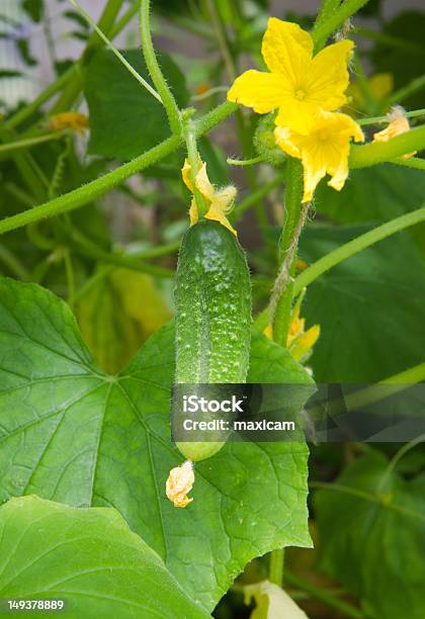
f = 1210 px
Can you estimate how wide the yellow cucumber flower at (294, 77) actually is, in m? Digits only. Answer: 0.055
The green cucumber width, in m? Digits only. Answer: 0.032
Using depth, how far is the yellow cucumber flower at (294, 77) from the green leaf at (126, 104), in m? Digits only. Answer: 0.242
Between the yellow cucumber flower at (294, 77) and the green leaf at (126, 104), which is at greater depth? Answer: green leaf
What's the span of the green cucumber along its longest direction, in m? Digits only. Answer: 0.102
